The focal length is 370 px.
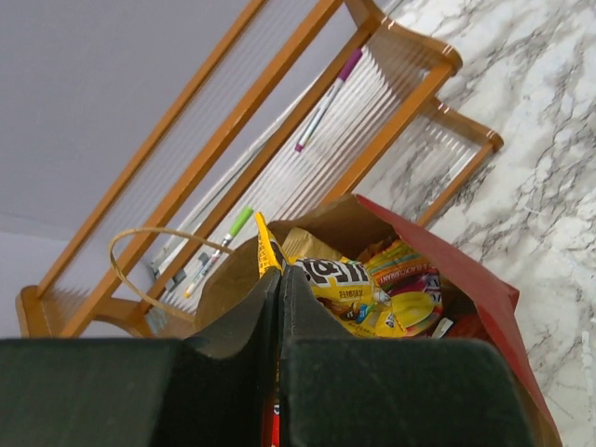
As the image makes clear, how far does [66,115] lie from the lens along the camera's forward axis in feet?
1.673

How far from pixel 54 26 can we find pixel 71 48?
0.093ft

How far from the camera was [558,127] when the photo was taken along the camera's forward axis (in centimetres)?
45.1

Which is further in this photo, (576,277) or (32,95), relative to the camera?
(32,95)

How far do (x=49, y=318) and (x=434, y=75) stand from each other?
47.2cm

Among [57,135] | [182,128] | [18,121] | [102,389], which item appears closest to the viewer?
[102,389]

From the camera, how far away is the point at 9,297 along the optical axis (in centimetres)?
48.5

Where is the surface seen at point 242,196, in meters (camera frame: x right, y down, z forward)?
(-0.076, -0.042, 0.473)

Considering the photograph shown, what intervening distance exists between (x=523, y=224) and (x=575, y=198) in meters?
0.061

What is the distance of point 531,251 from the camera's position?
1.396 feet

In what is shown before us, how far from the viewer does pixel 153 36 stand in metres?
0.501

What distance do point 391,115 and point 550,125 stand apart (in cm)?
22.2

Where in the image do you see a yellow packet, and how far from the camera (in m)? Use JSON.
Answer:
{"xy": [340, 277], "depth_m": 0.173}

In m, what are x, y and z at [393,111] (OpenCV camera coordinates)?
(0.103, -0.130, 0.406)

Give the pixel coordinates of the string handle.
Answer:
(175, 232)

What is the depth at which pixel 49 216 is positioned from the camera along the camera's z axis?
600 millimetres

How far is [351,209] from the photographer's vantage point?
298 millimetres

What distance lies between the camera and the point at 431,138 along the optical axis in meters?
0.532

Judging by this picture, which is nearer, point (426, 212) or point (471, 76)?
point (426, 212)
